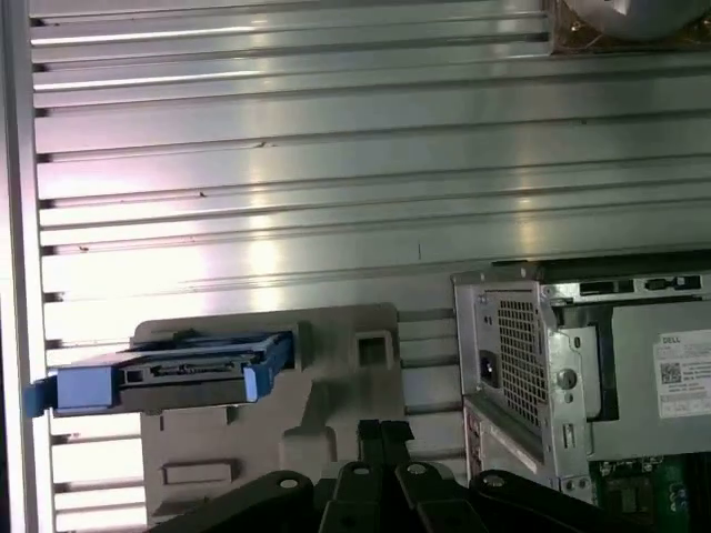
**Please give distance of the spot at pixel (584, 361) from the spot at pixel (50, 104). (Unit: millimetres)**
450 millimetres.

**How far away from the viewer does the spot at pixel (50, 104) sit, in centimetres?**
37.8 centimetres.

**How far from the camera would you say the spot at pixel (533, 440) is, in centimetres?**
24.9 centimetres.

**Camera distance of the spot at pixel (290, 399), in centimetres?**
36.2 centimetres.

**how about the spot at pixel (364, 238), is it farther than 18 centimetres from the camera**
Yes.

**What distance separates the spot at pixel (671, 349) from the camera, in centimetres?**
22.1 centimetres.

